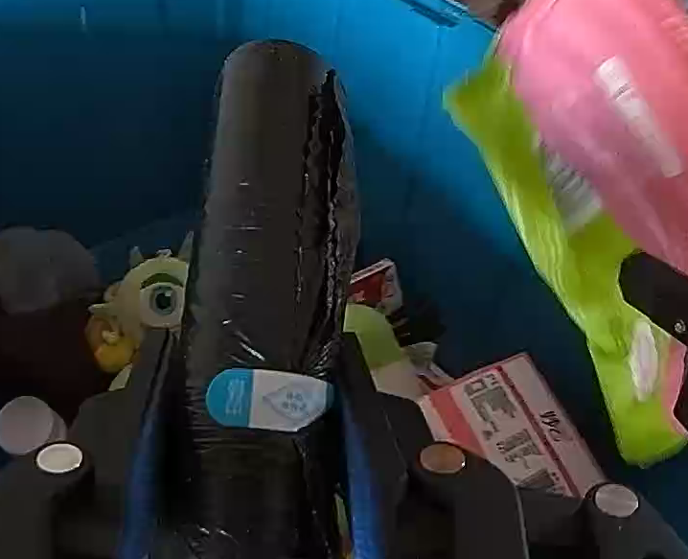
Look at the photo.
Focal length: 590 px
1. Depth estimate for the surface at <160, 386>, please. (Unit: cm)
About 9.9 cm
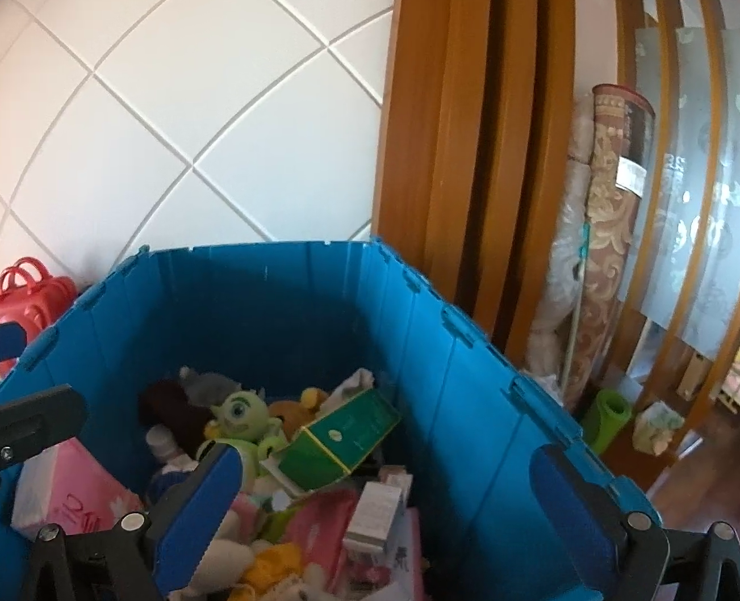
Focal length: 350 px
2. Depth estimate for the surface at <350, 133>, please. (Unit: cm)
About 75.9 cm
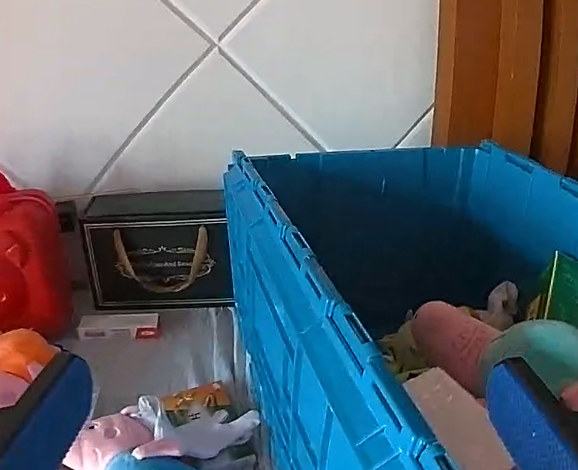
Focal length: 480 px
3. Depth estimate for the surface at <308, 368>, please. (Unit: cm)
About 27.6 cm
